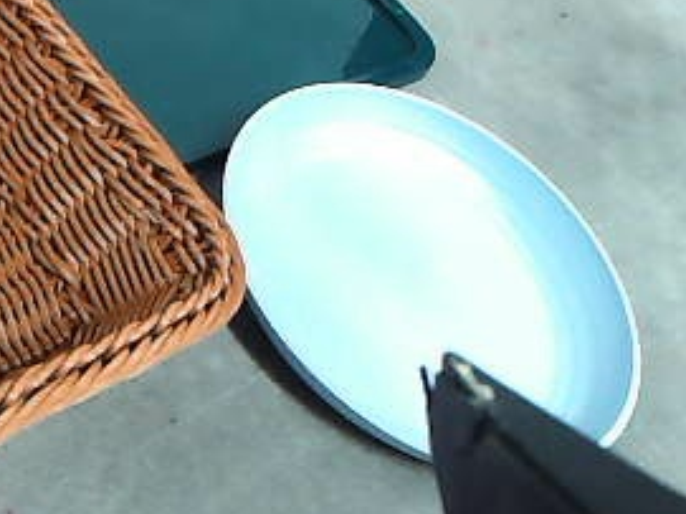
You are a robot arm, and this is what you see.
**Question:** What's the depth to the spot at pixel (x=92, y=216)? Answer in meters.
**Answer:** Approx. 0.407 meters.

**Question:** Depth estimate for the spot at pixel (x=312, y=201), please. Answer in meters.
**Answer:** Approx. 0.519 meters.

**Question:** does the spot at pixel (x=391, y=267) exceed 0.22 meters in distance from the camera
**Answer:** Yes.

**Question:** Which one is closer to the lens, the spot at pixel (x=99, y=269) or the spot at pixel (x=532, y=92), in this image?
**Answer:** The spot at pixel (x=99, y=269).

